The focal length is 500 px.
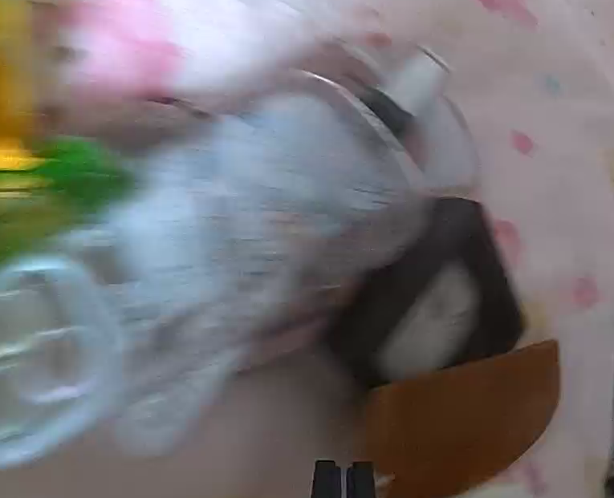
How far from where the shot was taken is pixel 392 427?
0.136 meters

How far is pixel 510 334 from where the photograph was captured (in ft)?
0.568

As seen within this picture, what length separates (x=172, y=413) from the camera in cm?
12.1

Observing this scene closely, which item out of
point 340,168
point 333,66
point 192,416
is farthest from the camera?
point 333,66

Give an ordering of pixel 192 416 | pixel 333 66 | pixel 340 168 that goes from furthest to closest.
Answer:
1. pixel 333 66
2. pixel 340 168
3. pixel 192 416

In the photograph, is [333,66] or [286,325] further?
[333,66]

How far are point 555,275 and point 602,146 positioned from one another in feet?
0.464

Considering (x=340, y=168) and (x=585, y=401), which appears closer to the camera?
(x=340, y=168)

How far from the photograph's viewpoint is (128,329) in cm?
11.8

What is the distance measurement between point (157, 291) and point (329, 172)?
2.41 inches

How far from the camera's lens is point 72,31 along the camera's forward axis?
0.469 ft

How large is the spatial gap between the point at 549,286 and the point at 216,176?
0.548 ft

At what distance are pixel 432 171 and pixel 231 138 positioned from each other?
0.089 m

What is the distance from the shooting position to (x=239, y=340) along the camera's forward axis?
0.131 meters

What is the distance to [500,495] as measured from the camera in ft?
0.536

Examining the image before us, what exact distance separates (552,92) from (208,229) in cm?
25.9

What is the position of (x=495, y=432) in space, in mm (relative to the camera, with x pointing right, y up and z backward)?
(68, -64, -159)

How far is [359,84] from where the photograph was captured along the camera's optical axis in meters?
0.189

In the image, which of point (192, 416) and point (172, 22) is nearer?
point (192, 416)

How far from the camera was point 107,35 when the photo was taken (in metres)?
0.149

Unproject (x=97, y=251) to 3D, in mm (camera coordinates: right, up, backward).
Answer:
(-55, 1, -121)

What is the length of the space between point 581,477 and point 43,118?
265mm

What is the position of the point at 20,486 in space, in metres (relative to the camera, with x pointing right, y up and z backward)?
(-0.072, -0.054, -0.095)
